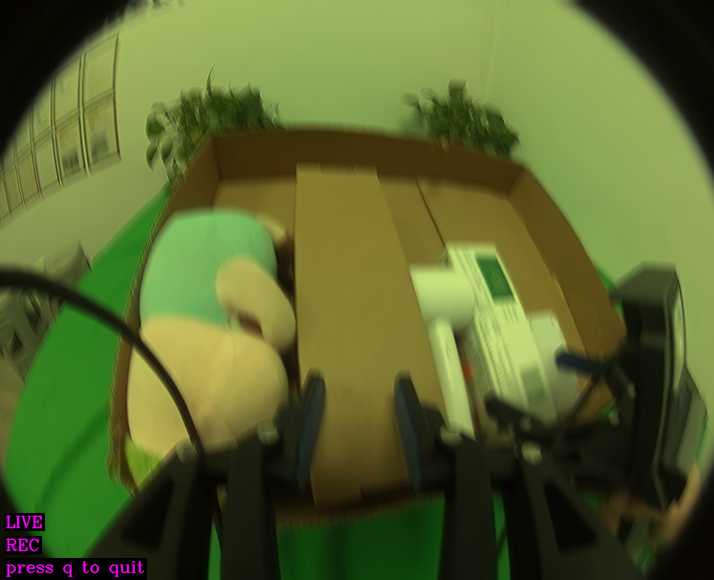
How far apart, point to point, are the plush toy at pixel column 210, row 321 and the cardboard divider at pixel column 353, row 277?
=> around 8.8 centimeters
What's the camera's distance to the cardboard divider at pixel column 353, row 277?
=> around 16.8 centimeters
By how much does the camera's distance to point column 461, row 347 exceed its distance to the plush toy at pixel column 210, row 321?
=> around 11.0 centimeters
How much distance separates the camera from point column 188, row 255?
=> around 12.2 centimeters
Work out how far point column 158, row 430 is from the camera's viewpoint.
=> around 8.7 centimeters
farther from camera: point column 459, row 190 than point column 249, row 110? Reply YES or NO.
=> NO
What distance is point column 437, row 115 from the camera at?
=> around 82.1 centimeters
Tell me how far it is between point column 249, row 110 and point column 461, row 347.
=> around 93.1 centimeters
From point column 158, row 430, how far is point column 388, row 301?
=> around 14.2 centimeters
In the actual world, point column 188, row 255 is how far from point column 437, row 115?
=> around 105.9 centimeters
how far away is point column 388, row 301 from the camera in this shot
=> around 16.4 centimeters
